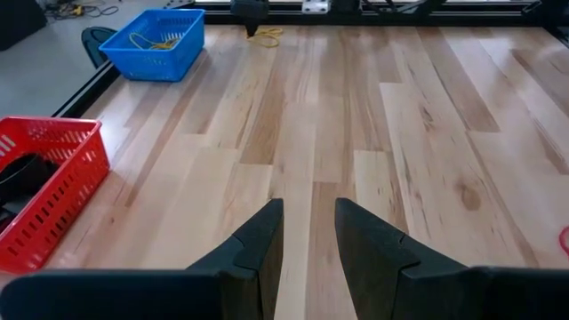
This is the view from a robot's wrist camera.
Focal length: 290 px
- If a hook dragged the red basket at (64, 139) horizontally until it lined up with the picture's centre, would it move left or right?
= right
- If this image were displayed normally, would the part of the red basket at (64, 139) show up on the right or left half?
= left
